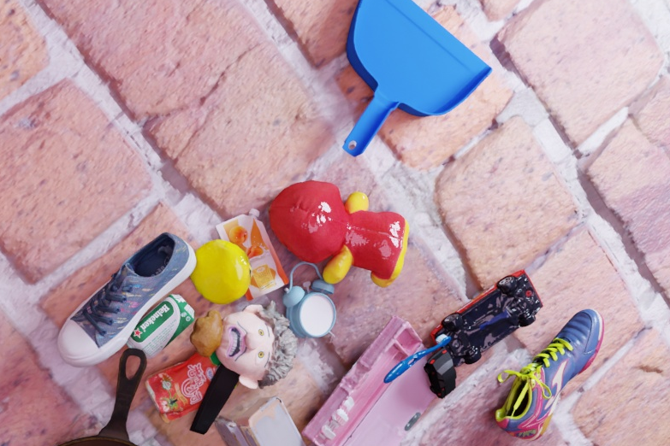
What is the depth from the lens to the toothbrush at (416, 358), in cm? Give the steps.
Edges: (383, 380), (449, 335)
Physical size across the view ~ 12.1 cm
Size in pixels = sqrt((449 - 383)**2 + (380 - 335)**2) = 80 px
Focal length ~ 790 px
Depth = focal length * physical size / size in pixels = 790 * 12.1 / 80 = 119.5 cm
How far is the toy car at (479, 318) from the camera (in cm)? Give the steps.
Edges: (445, 351), (536, 288)
Physical size across the view ~ 17.6 cm
Size in pixels = sqrt((536 - 445)**2 + (351 - 288)**2) = 111 px
Depth = focal length * physical size / size in pixels = 790 * 17.6 / 111 = 125.3 cm
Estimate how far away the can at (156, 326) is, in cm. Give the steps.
Edges: (129, 347), (185, 299)
Physical size across the view ~ 10.5 cm
Size in pixels = sqrt((185 - 129)**2 + (347 - 299)**2) = 74 px
Depth = focal length * physical size / size in pixels = 790 * 10.5 / 74 = 112.1 cm
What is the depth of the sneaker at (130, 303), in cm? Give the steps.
Edges: (66, 361), (186, 241)
Physical size across the view ~ 23.2 cm
Size in pixels = sqrt((186 - 66)**2 + (361 - 241)**2) = 170 px
Depth = focal length * physical size / size in pixels = 790 * 23.2 / 170 = 107.8 cm
